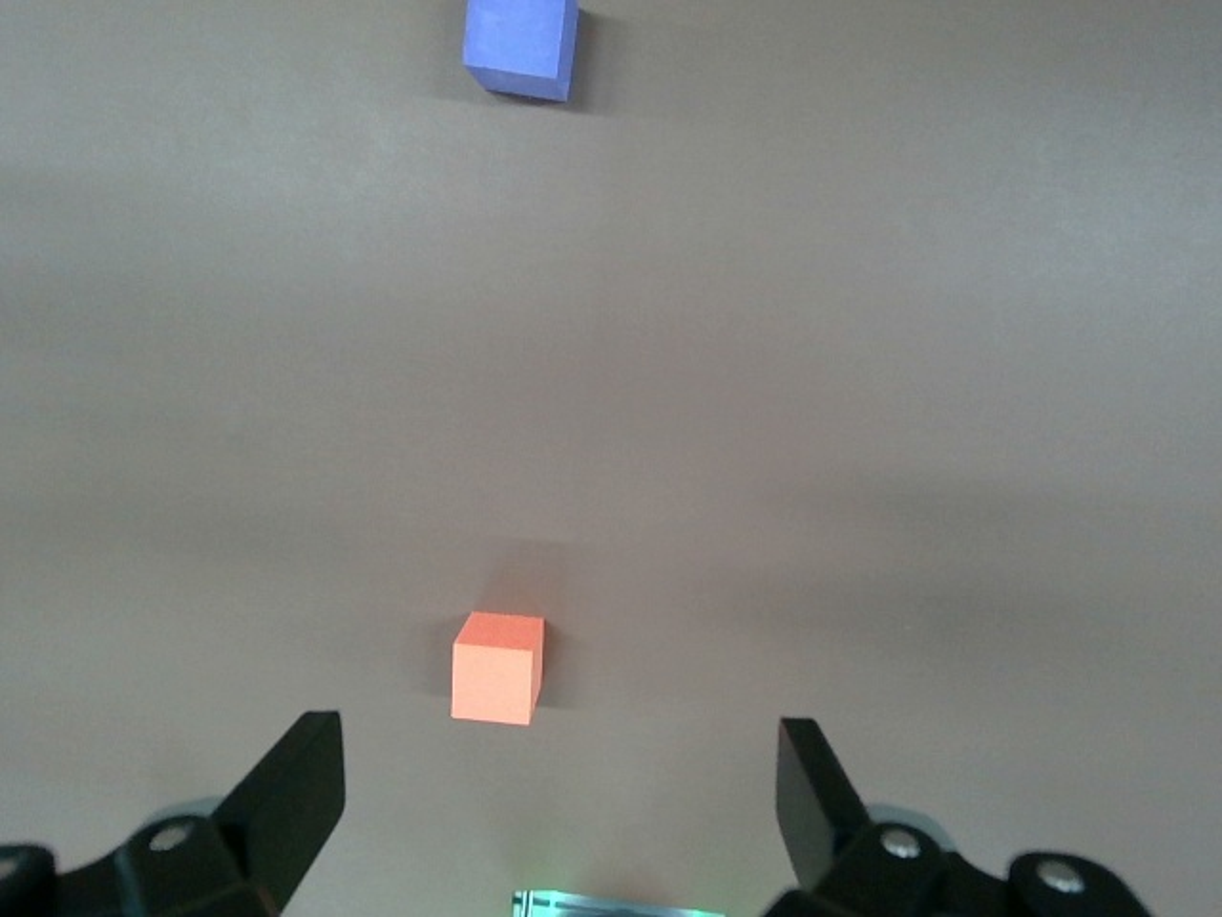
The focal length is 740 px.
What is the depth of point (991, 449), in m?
0.55
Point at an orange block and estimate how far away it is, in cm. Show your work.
Position in the image: (499, 648)
Edges: (491, 722), (501, 615)
Apparent size = √((501 − 491)² + (722 − 615)²) = 107 px
True size ≈ 8.1 cm
Depth = focal length × true size / apparent size = 740 × 8.1 / 107 = 56.0 cm
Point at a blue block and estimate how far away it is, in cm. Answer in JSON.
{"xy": [520, 42], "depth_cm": 44.9}
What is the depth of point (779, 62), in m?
0.50
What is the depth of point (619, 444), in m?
0.56
